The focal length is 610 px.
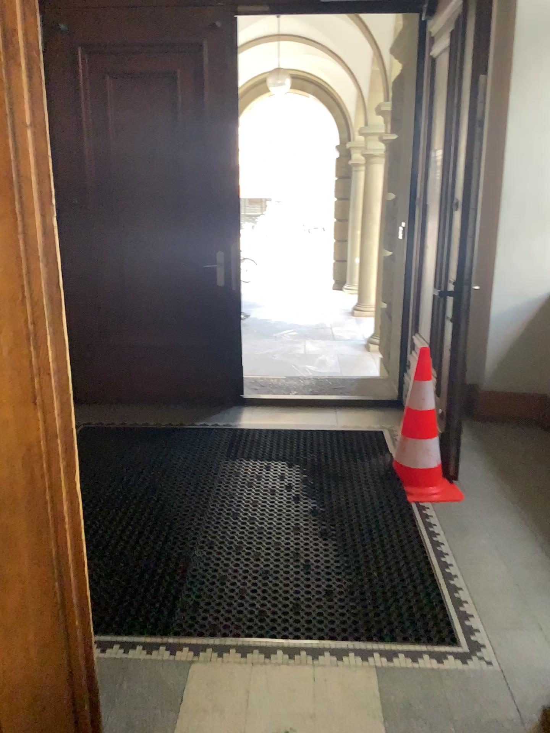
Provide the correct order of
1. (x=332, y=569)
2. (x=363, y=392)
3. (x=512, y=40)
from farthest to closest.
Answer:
1. (x=363, y=392)
2. (x=512, y=40)
3. (x=332, y=569)

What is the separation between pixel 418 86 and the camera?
363 cm

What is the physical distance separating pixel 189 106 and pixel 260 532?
278 centimetres

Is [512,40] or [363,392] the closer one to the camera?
[512,40]

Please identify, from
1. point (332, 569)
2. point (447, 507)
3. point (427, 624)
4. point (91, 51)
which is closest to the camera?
point (427, 624)

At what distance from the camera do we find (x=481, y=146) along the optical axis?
2807 mm

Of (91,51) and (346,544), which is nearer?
(346,544)

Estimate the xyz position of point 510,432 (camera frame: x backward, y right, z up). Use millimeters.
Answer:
(-3949, 1526, -478)

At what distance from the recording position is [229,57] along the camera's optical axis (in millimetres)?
3936

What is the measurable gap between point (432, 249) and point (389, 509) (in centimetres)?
161

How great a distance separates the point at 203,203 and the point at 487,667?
3208mm

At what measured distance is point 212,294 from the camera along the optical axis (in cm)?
431

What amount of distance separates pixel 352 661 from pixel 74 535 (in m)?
1.18

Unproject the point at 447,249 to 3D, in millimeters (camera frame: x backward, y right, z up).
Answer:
(-2992, 848, 536)

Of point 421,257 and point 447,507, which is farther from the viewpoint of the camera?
point 421,257

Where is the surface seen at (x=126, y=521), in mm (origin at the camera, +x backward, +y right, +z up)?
(-2857, -691, -761)

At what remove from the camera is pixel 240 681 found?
1905 mm

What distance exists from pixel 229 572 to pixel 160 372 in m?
2.23

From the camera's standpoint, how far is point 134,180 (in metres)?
4.16

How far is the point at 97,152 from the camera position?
4125 mm

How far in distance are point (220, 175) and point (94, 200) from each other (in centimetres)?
91

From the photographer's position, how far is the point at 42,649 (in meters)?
1.27

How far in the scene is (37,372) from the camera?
1.10m
